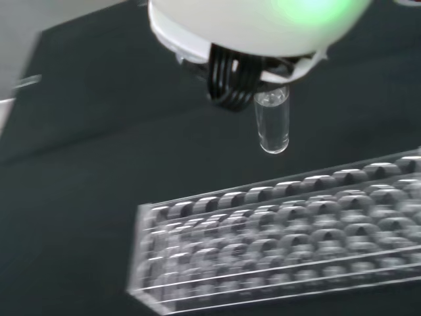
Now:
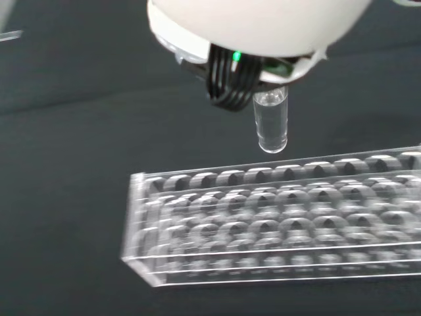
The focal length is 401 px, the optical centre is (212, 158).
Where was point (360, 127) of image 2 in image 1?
[356, 136]
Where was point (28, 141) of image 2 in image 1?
[42, 184]
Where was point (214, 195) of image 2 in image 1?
[219, 218]
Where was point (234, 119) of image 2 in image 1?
[233, 141]
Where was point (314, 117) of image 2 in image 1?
[310, 131]
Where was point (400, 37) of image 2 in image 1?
[389, 43]
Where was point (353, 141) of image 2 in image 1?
[351, 151]
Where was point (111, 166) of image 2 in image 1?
[119, 200]
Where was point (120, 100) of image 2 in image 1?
[125, 135]
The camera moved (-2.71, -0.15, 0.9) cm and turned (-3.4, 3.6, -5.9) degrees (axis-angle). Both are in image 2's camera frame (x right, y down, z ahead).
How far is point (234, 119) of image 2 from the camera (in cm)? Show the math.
Match in image 1: (233, 141)
Lens distortion: small
With the camera's turn undone = (233, 141) rotated by (3.4, -3.6, 5.9) degrees = (211, 118)
Shift in x = 211 − 234 = -23 px
Pixels from centre = 211 − 212 = -1 px
Depth = (focal length × move right − pixels from centre × move ahead) ÷ shift = (401 × (-2.71) − (-1) × 0.9) ÷ (-23) = (-1086.71 − (-0.9)) ÷ (-23) = -1085.81 ÷ (-23) = 47.2 cm
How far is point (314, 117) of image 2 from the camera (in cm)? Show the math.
Match in image 1: (310, 131)
Lens distortion: small
With the camera's turn undone = (310, 131) rotated by (3.4, -3.6, 5.9) degrees = (288, 116)
Shift in x = 288 − 314 = -26 px
Pixels from centre = 288 − 212 = 76 px
Depth = (focal length × move right − pixels from centre × move ahead) ÷ shift = (401 × (-2.71) − 76 × 0.9) ÷ (-26) = (-1086.71 − 68.4) ÷ (-26) = -1155.11 ÷ (-26) = 44.4 cm
